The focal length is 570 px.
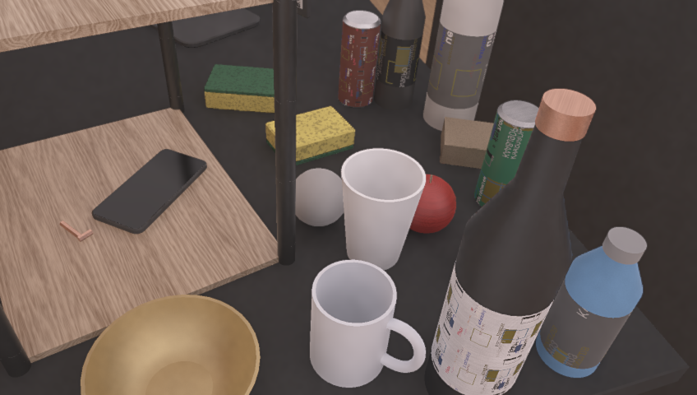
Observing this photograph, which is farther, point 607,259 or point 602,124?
point 602,124

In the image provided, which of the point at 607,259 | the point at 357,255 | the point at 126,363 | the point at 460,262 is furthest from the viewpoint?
the point at 357,255

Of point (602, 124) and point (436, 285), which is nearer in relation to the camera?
point (436, 285)

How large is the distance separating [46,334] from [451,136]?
0.53 metres

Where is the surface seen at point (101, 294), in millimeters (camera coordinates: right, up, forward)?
(-245, -96, 569)

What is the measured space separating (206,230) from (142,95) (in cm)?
32.3

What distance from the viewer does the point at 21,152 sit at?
0.73 metres

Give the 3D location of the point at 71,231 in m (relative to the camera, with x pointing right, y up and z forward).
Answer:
(-0.300, -0.037, 0.623)

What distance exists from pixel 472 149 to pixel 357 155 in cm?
22.5

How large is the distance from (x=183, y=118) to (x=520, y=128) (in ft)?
1.51

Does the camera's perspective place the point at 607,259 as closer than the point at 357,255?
Yes

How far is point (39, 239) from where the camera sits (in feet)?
2.03

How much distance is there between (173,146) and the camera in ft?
2.48

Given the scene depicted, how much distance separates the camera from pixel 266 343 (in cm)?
54.8

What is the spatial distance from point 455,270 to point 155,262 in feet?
1.09

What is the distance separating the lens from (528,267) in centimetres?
37.6

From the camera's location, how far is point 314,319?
0.49 metres

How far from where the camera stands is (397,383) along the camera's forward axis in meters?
0.53

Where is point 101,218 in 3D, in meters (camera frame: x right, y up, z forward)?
(-0.275, -0.023, 0.638)

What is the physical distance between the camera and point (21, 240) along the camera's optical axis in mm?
615

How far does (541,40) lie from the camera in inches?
42.72

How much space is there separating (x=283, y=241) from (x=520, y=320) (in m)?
0.27

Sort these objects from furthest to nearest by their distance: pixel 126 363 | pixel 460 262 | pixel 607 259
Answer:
pixel 126 363, pixel 607 259, pixel 460 262
